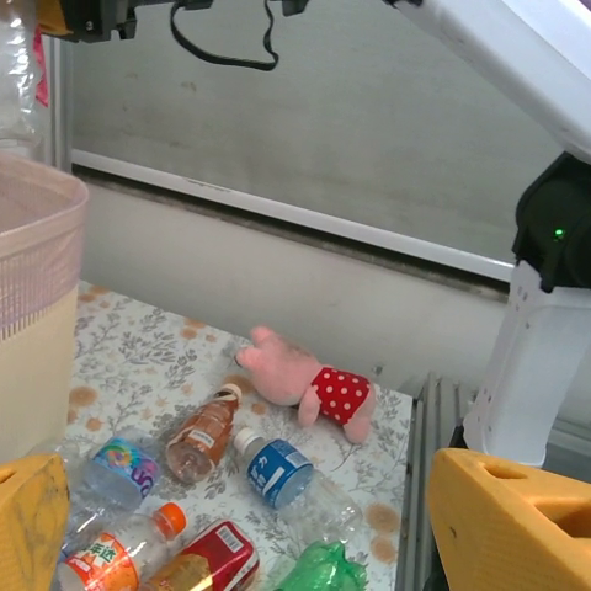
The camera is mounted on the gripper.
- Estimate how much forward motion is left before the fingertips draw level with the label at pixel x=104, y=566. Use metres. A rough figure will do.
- 0.19 m
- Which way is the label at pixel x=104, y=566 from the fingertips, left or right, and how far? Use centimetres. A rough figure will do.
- Left: 11 cm
